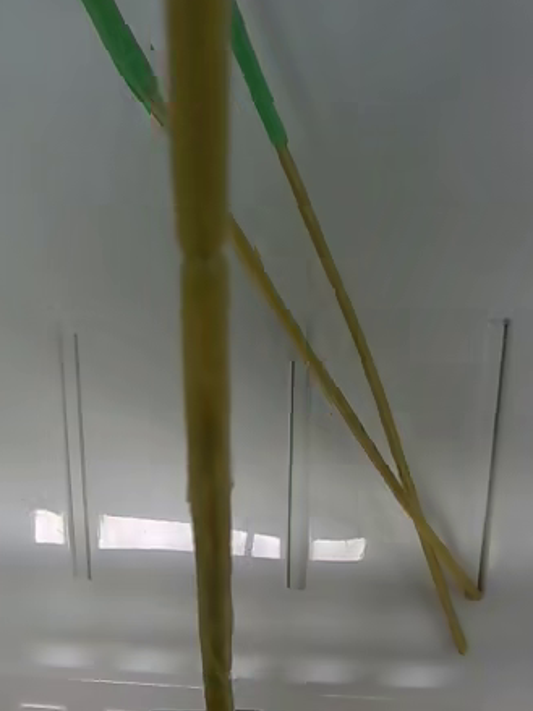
**Question:** Is the gap between the camera and the spot at pixel (357, 611) smaller than 30cm?
**Answer:** Yes

**Question:** Measure the spot at pixel (530, 26) to the spot at pixel (93, 209), straight line. (in cm) Just the number.
**Answer:** 10.9

**Question:** How far from the camera would you say the spot at pixel (353, 131) is in cm? Just the number.
**Answer:** 15.6

**Question:** What is the distance between the camera and the spot at pixel (93, 209) in cm? Just the number.
**Answer:** 16.0

**Question:** How long would a straight line from the spot at pixel (238, 109) to the spot at pixel (472, 454) be in cm? Just the number.
**Answer:** 10.4

**Question:** Where along the depth axis is the spot at pixel (78, 162), counting from the camera in cm? Just the number.
**Answer:** 15.8

